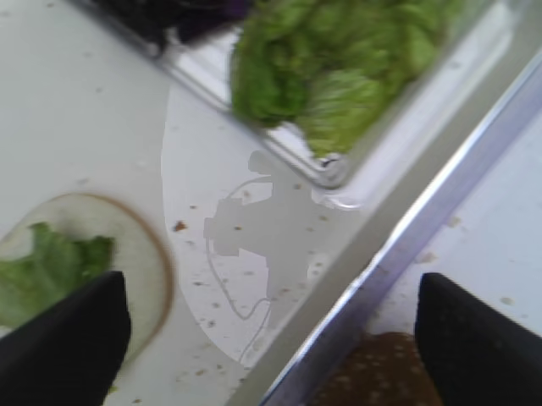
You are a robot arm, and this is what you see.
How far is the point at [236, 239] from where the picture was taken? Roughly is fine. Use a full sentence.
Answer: In this image, the depth of the point at [236, 239] is roughly 223 mm.
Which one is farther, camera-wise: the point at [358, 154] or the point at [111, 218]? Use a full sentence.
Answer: Depth comparison of the point at [358, 154] and the point at [111, 218]: the farther is the point at [111, 218].
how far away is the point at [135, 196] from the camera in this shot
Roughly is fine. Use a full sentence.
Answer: Along the camera's viewing axis, the point at [135, 196] is 224 mm out.
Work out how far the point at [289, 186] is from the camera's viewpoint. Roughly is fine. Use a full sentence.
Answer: The point at [289, 186] lies at roughly 220 mm from the camera.
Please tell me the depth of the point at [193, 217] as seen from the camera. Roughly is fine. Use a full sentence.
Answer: The camera sees the point at [193, 217] at a depth of 223 mm.
